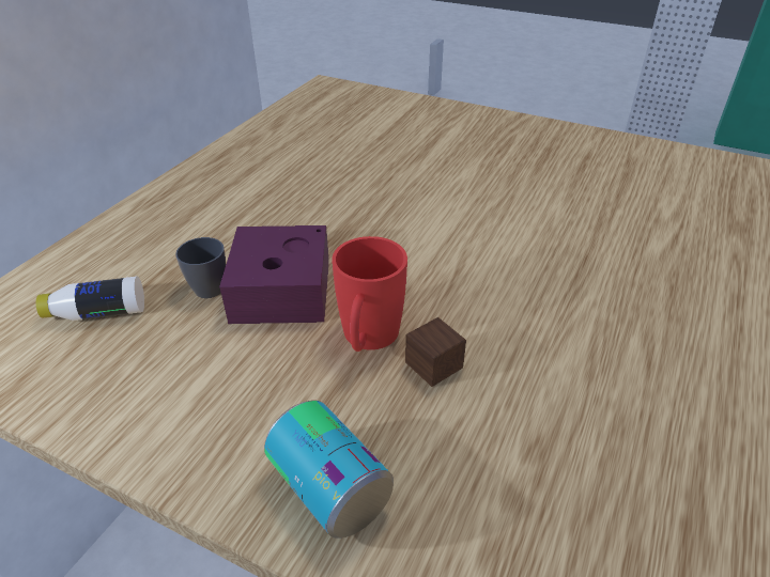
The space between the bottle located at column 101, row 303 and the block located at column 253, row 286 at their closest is 111 mm.
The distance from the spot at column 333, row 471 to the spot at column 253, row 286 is 286 mm.
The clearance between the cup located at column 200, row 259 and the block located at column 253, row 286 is 7 mm.
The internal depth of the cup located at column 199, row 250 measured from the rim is 57 mm.
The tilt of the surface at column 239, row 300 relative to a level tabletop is 90 deg.
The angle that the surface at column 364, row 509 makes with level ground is 90 deg.
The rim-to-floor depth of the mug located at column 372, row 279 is 109 mm.
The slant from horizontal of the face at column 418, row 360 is 90 deg.
